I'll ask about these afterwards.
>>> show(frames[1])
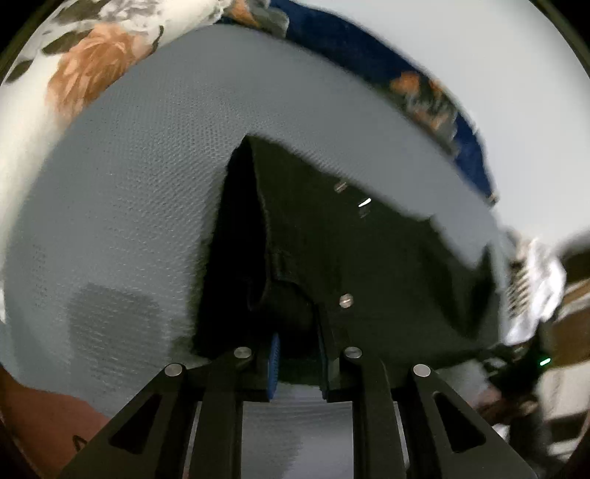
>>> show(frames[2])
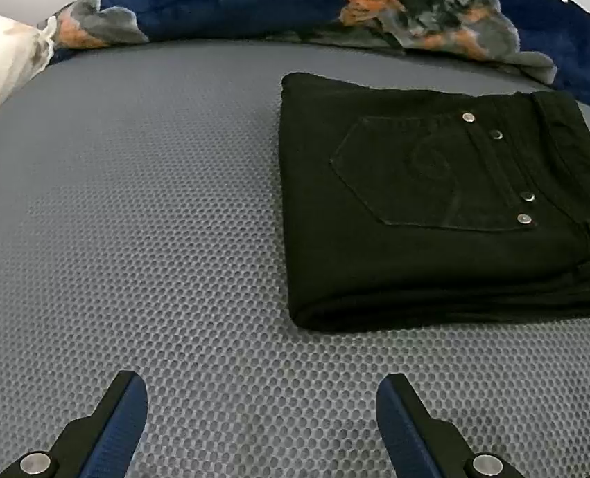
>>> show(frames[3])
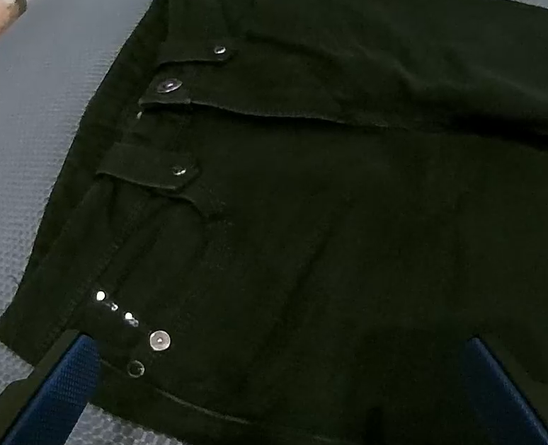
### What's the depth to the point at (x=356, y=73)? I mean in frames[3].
27.5 centimetres

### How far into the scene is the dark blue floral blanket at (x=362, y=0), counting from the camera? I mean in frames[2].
44.0 centimetres

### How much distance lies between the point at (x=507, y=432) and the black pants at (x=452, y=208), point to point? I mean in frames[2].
14.2 centimetres

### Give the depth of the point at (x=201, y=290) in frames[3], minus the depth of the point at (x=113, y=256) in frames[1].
7.6 centimetres

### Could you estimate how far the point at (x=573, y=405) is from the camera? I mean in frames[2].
20.0 centimetres

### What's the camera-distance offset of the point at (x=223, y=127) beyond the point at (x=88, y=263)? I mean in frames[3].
4.4 centimetres

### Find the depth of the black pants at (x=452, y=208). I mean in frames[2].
26.3 centimetres

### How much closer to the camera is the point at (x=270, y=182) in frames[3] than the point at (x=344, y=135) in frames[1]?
5.4 centimetres

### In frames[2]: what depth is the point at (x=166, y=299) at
24.4 centimetres

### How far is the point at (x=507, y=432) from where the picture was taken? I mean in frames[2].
19.2 centimetres

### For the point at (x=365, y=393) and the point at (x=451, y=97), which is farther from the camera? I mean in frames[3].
the point at (x=451, y=97)

